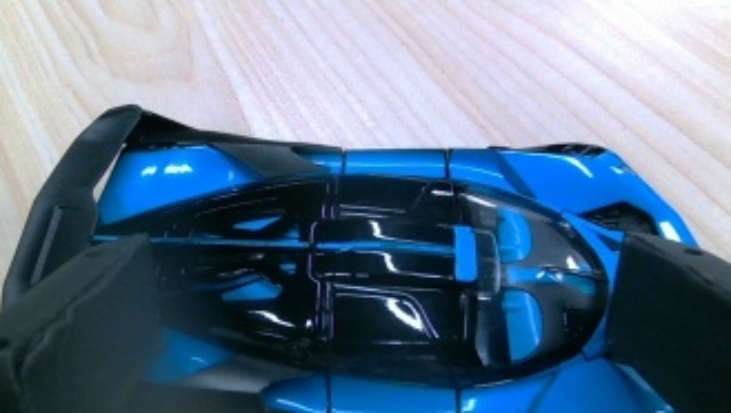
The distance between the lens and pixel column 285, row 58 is 16cm.
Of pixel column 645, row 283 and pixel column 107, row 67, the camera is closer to pixel column 645, row 283.
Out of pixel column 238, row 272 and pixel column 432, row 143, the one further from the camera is pixel column 432, row 143.
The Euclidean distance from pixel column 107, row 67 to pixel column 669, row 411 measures 18cm.
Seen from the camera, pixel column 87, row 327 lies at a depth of 6cm.
